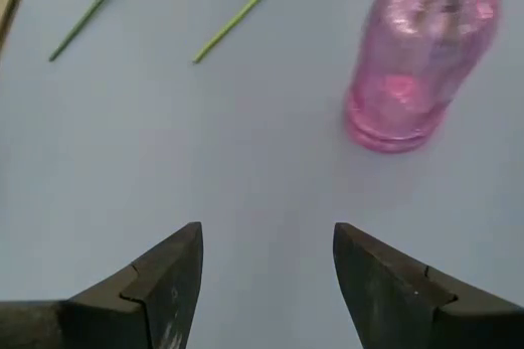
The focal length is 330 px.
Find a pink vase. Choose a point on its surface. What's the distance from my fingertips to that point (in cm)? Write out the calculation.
Where the fingertips would meet: at (270, 237), depth ≈ 10.9 cm
Pink vase: at (416, 69), depth ≈ 15.8 cm
Ahead = object depth - fingertip depth = 15.8 - 10.9 = 4.9 cm
Right of the fingertips ≈ 7.7 cm
Down from the fingertips ≈ -7.4 cm
Straight-line distance = √(ahead² + right² + down²) = √(4.9² + 7.7² + (-7.4)²) = 11.7 cm
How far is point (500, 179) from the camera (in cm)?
21.1
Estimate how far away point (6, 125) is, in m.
0.300
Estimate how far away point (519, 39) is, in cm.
24.6
